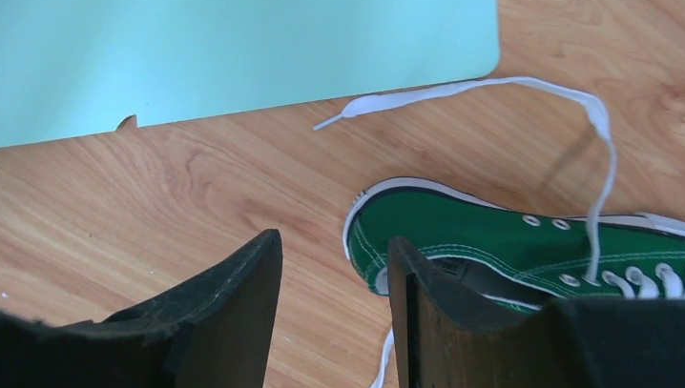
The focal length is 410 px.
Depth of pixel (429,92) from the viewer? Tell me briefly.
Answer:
Close to 9.1 inches.
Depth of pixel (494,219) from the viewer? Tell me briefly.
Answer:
Close to 8.6 inches.
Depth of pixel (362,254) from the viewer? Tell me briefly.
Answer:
Close to 8.7 inches.
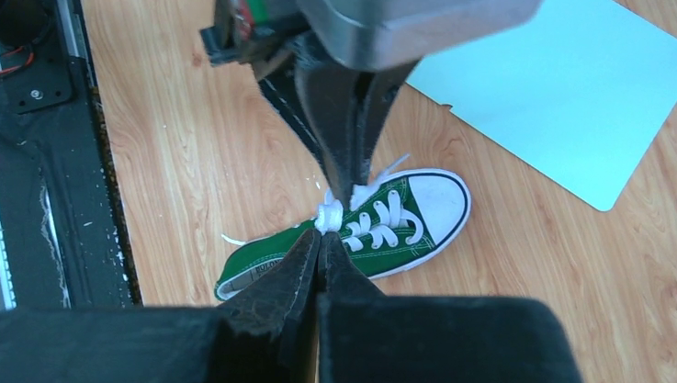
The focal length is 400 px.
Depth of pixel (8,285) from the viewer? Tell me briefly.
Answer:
Close to 16.3 inches.
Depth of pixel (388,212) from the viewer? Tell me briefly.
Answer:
Close to 14.8 inches.
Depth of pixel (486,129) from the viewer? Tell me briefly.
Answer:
Close to 17.1 inches.
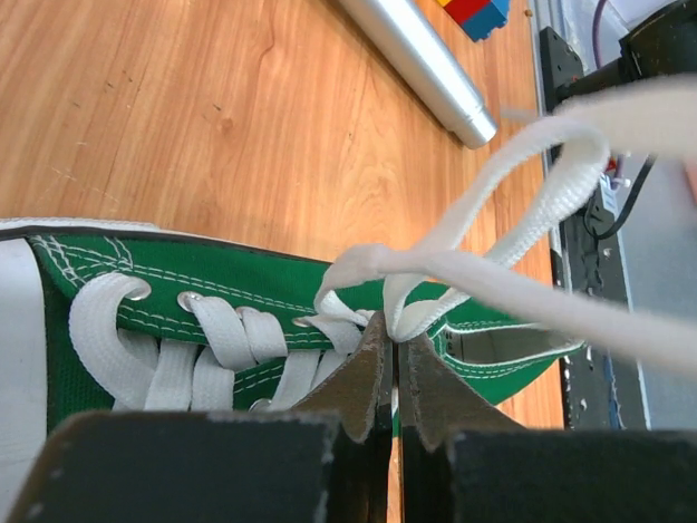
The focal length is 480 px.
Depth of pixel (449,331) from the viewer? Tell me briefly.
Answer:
Close to 7.5 inches.
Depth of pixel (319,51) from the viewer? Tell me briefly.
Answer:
Close to 10.5 inches.
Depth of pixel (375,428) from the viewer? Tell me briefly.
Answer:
Close to 2.7 inches.
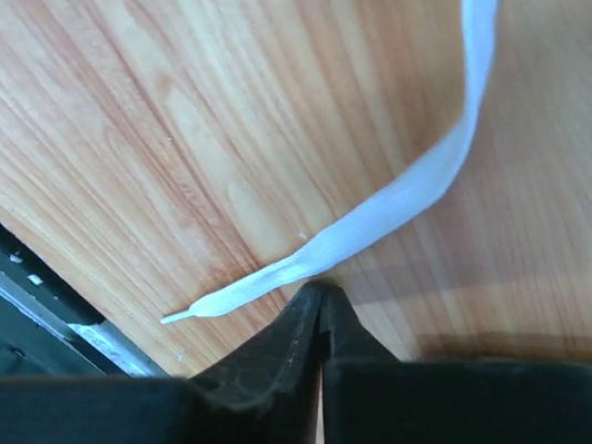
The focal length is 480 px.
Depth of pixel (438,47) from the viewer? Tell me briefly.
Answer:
Close to 3.7 inches.
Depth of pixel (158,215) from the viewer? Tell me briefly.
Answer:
Close to 5.4 inches.
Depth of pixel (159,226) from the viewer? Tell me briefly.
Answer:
Close to 5.5 inches.
